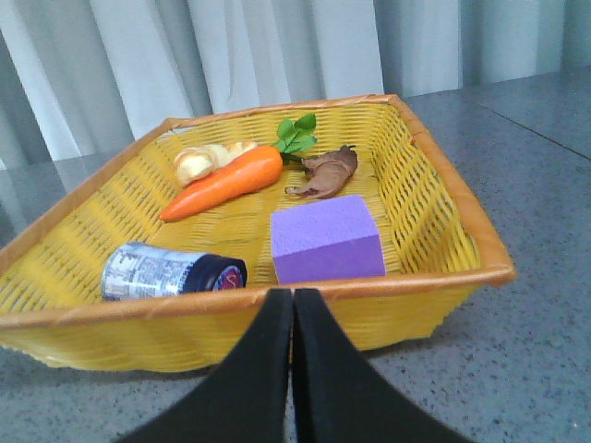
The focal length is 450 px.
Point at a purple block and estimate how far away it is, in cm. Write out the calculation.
Position in the image: (325, 238)
Edges: (272, 249), (379, 233)
Span in pixels = √((379 − 272)² + (249 − 233)²) = 108 px
Physical span ≈ 6.1 cm
Distance from the camera = focal length × physical span ÷ span in pixels = 450 × 6.1 ÷ 108 = 25.4 cm
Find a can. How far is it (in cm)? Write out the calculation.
Position in the image: (171, 272)
Edges: (103, 272), (245, 263)
Span in pixels = √((245 − 103)² + (272 − 263)²) = 142 px
Physical span ≈ 8.8 cm
Distance from the camera = focal length × physical span ÷ span in pixels = 450 × 8.8 ÷ 142 = 27.9 cm
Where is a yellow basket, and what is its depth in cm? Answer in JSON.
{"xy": [442, 217], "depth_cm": 28.5}
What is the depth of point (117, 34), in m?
0.661
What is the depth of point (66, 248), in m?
0.323
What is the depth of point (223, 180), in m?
0.449
